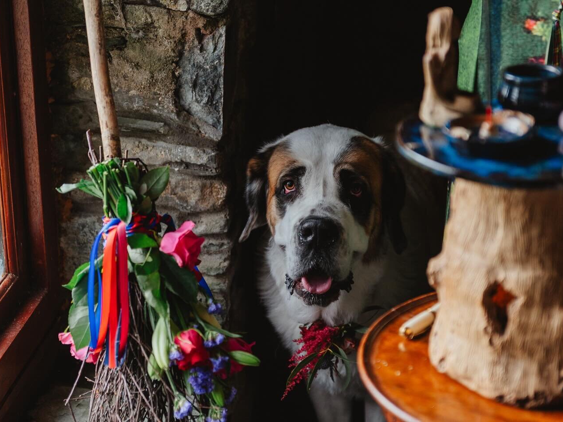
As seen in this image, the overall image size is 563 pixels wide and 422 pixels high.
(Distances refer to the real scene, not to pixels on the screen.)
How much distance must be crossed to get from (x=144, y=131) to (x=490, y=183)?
998mm

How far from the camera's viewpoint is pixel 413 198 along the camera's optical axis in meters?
1.93

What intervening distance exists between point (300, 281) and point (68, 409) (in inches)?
25.0

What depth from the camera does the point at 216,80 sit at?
57.5 inches

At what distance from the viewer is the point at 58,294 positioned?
1.63m

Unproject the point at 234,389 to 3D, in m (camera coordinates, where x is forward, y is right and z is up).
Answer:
(1.29, -0.09, -0.36)

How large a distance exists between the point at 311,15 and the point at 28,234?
4.11 feet

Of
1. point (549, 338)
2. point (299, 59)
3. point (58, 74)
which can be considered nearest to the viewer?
point (549, 338)

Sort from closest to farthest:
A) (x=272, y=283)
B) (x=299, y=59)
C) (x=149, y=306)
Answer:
(x=149, y=306) < (x=272, y=283) < (x=299, y=59)

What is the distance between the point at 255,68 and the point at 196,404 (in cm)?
97

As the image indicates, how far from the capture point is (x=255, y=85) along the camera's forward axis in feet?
6.12

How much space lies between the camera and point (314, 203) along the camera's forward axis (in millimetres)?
1553

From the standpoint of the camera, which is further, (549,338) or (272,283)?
(272,283)

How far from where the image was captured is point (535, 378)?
83 cm

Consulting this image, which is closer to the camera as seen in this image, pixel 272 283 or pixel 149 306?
pixel 149 306

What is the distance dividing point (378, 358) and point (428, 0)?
5.69 ft

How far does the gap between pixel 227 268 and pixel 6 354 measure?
539 mm

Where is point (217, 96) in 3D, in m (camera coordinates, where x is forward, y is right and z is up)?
(1.47, -0.15, 0.26)

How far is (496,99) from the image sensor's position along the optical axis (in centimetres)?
106

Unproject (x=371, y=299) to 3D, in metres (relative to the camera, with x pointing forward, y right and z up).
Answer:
(1.75, 0.25, -0.24)

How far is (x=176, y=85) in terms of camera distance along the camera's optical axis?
146 cm

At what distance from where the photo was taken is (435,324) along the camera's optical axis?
3.11ft

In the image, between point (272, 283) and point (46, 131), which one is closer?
point (46, 131)
